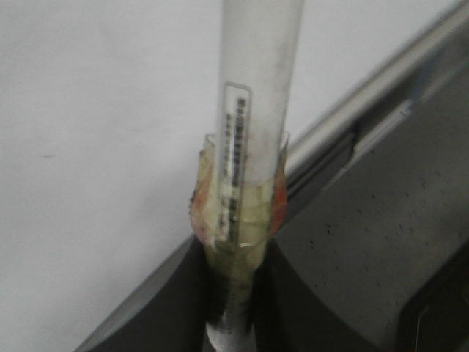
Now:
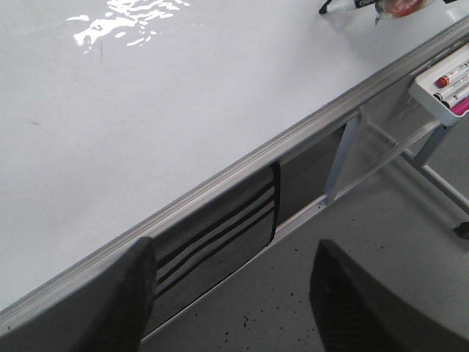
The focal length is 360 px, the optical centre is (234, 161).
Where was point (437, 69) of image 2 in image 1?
out of view
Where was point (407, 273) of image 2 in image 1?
out of view
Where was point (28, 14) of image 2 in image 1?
out of view
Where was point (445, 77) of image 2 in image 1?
out of view
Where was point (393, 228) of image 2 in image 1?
out of view
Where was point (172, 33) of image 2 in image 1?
out of view
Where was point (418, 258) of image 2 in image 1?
out of view
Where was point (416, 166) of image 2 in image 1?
out of view
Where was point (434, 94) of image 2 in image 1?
out of view
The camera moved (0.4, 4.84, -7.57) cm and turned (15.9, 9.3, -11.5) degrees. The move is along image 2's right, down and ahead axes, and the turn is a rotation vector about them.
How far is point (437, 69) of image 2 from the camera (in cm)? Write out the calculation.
Same point in image 1: out of view, so can't triangulate
Depth by eye ~ 54.0 cm
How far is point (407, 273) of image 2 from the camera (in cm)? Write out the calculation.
Same point in image 1: out of view, so can't triangulate
Depth by eye ~ 107.6 cm
